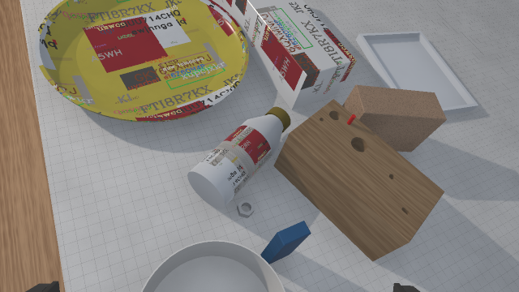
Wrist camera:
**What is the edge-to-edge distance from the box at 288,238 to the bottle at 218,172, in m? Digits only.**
0.055

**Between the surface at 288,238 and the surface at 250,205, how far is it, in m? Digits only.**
0.083

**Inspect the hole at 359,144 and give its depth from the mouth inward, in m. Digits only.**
0.017

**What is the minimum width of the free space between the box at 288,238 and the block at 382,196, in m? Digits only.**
0.059

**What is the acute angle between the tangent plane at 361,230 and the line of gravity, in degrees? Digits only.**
0

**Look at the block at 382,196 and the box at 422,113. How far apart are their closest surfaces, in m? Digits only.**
0.008

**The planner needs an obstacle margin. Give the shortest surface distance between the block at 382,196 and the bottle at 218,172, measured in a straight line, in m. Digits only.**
0.005

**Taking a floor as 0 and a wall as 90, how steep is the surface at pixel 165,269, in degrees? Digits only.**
85

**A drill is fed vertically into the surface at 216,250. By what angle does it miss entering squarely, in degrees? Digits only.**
86

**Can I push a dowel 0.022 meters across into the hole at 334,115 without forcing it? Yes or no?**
No

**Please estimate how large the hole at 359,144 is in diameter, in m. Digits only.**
0.018

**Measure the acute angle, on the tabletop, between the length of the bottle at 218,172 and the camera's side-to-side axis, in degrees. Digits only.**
52

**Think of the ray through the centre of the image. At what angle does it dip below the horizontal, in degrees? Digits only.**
55

